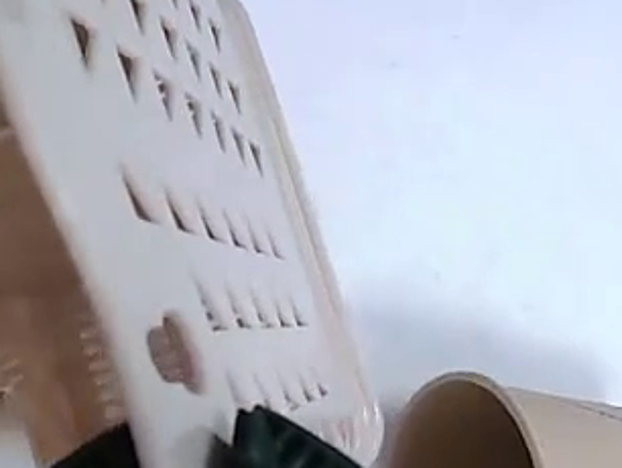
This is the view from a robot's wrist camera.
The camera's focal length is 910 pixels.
What distance is pixel (588, 458) from the camera at? Tell me briefly.
Answer: Its depth is about 8.7 inches.
what depth is pixel (460, 51) at
Tell me briefly.
Answer: About 13.0 inches from the camera.
I'd like the distance from the camera to pixel (464, 127). Tell me briefly.
Answer: That's 12.7 inches.
